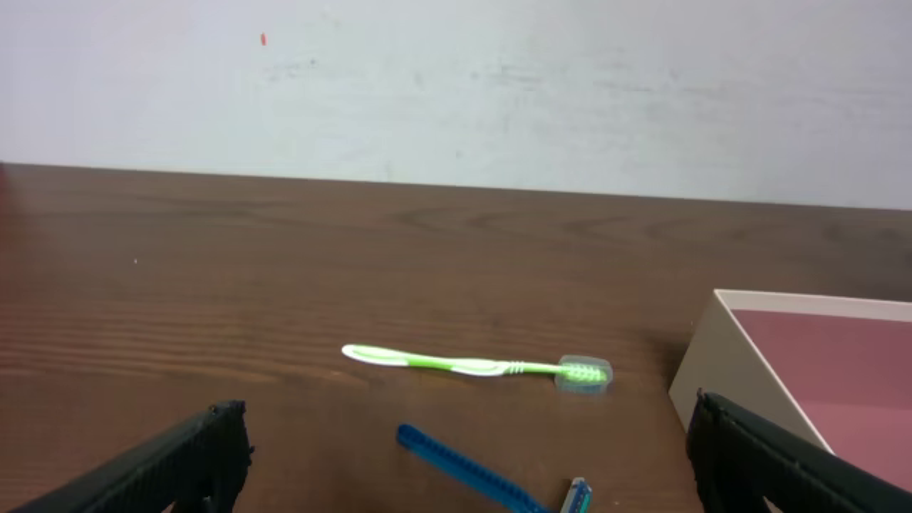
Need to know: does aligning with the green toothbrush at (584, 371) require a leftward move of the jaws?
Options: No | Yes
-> No
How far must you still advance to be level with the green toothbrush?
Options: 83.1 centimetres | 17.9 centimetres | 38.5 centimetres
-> 17.9 centimetres
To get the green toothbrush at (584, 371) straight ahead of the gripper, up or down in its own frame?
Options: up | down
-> down
